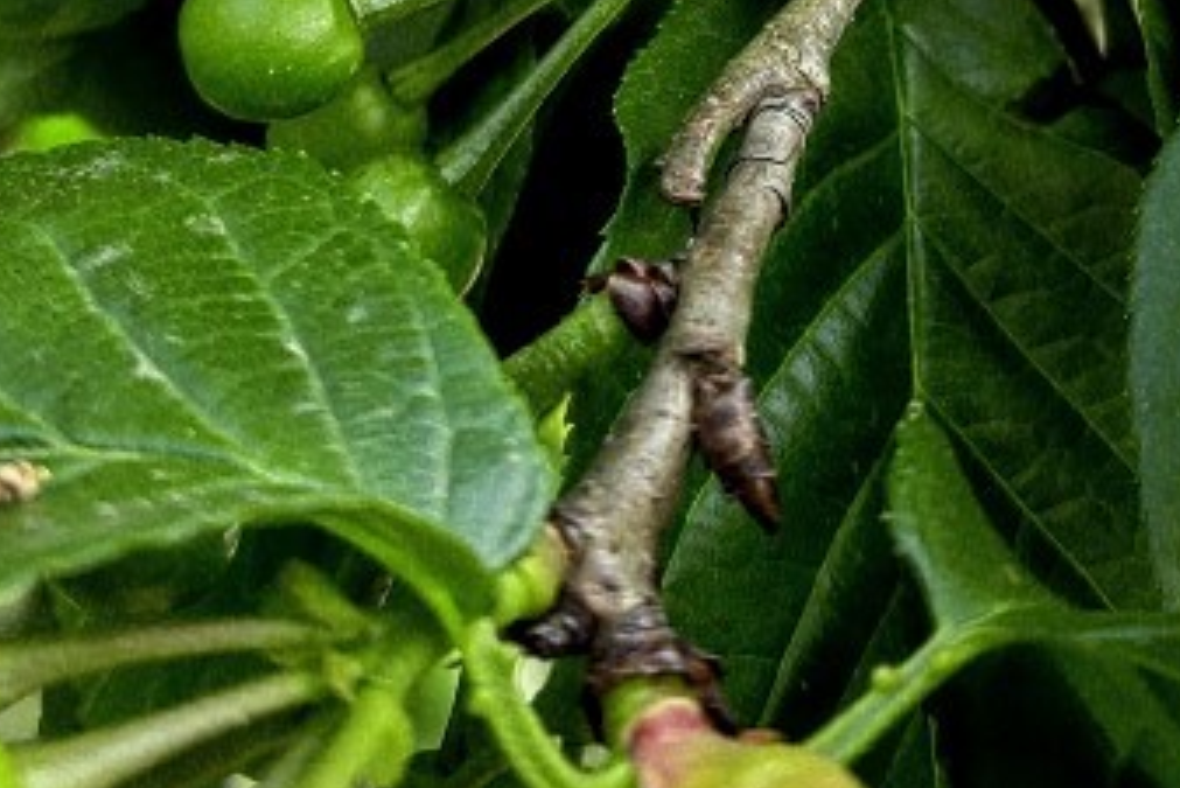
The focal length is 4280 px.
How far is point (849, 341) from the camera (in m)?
0.198
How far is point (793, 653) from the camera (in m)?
0.185
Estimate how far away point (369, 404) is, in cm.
15.8
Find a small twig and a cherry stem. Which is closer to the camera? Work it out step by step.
Small twig: pixel (737, 264), depth ≈ 17.7 cm
Cherry stem: pixel (152, 740), depth ≈ 15.4 cm
Comparison: 15.4 < 17.7
Closer to the camera: cherry stem
